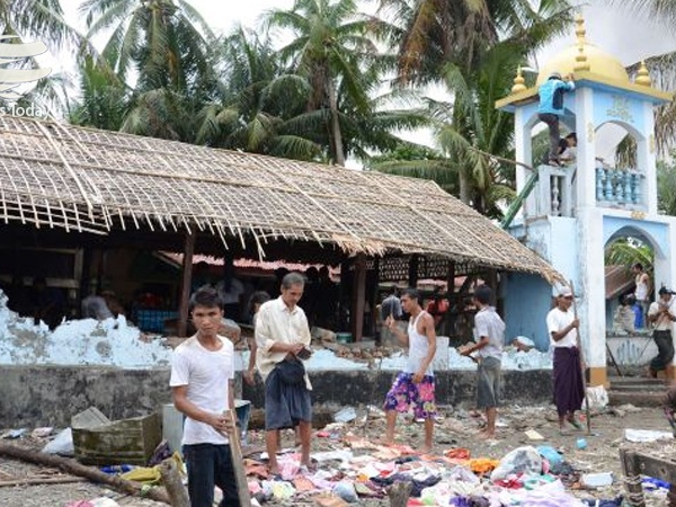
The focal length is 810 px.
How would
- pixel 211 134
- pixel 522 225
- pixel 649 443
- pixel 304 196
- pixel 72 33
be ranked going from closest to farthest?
pixel 649 443
pixel 304 196
pixel 522 225
pixel 72 33
pixel 211 134

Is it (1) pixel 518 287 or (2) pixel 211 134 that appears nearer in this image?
(1) pixel 518 287

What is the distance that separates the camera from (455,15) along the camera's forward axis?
21.1 meters

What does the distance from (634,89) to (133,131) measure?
1232cm

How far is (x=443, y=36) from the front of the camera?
833 inches

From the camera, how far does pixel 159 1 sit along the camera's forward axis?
23.2 meters

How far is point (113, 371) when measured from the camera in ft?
29.1

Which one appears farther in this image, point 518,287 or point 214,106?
point 214,106

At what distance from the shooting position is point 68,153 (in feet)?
35.1

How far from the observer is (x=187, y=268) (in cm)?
1013

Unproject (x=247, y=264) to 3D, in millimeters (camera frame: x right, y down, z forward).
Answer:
(-1895, 224, 17016)

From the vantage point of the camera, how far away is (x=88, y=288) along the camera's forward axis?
13.2 m

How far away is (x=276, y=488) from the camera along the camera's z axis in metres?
5.73

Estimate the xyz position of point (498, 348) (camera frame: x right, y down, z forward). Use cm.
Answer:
(166, 98, 825)

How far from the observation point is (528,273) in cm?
1223

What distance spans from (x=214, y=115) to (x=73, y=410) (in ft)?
44.9

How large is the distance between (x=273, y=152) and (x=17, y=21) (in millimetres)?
7336

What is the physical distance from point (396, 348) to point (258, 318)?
5.11 m

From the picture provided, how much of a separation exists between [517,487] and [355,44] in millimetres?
19031

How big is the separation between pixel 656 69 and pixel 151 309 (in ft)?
34.5

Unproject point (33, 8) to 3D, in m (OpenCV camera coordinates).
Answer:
(-5.95, -4.79, 16.11)

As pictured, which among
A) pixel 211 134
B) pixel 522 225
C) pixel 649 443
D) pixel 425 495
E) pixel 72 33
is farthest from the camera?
pixel 211 134

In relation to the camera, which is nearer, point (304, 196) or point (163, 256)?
point (304, 196)
